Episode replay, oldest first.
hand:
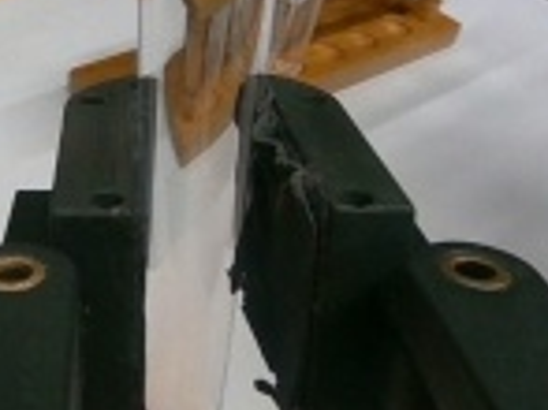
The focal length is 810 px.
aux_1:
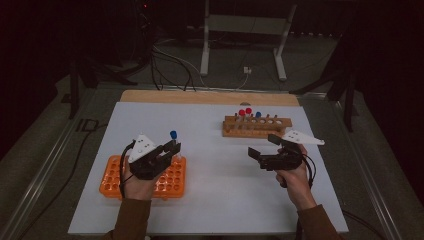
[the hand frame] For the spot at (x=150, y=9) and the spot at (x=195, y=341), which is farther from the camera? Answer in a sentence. The spot at (x=195, y=341) is more distant.
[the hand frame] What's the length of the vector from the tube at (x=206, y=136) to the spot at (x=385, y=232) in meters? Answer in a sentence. I get 0.019m.
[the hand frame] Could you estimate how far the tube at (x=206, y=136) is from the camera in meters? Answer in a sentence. The tube at (x=206, y=136) sits about 0.078m away.
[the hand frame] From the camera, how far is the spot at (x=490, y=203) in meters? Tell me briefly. Depth: 0.404m.
